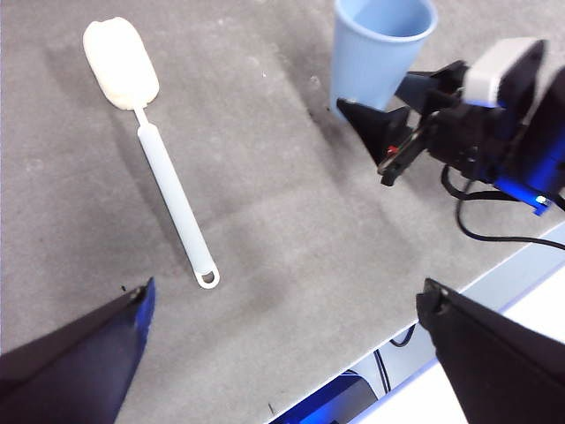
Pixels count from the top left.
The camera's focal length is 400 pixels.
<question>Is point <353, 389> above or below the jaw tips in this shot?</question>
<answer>below</answer>
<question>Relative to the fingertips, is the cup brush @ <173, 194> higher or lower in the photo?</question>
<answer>higher</answer>
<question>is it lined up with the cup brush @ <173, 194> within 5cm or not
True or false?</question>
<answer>false</answer>
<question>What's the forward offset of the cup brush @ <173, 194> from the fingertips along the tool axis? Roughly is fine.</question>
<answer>23cm</answer>
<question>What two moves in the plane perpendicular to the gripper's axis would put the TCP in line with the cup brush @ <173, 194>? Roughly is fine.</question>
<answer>left 10cm / down 4cm</answer>
